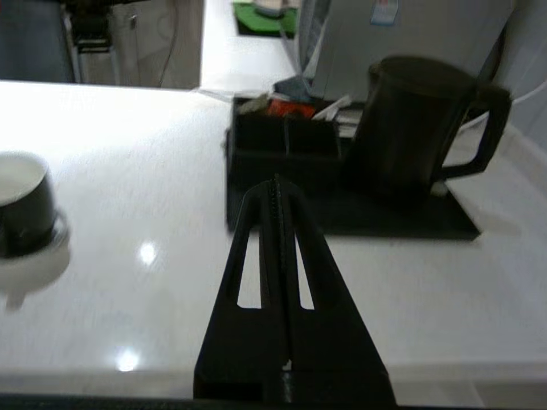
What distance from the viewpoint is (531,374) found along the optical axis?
1.295ft

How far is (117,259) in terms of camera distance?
0.411m

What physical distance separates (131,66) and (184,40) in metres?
0.301

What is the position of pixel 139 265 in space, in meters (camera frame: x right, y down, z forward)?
(-0.156, 0.071, 0.410)

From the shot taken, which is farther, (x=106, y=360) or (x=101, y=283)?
(x=101, y=283)

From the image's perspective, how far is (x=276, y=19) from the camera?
1.129 m

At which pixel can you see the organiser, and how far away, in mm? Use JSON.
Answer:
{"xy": [284, 143], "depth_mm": 536}

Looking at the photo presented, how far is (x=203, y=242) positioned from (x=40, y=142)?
1.128ft

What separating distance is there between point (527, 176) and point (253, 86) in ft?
1.793

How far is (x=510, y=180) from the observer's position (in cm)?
66.4

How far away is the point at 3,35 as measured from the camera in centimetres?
155.3

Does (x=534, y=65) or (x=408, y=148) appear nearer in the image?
(x=408, y=148)

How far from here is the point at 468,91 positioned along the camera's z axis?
0.459 meters

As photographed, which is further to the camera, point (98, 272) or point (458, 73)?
point (458, 73)

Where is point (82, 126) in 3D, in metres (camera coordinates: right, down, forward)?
(-0.332, -0.137, 0.605)

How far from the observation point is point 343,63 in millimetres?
715

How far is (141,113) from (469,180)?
1.934 feet

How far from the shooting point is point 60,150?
54.7 cm
